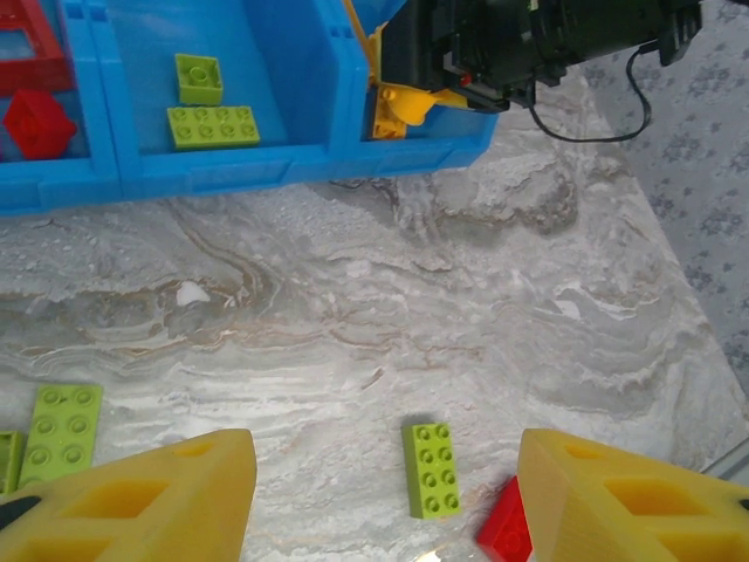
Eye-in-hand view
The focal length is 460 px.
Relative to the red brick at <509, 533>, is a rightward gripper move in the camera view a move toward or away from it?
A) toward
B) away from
A
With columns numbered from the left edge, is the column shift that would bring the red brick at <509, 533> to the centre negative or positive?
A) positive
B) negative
B
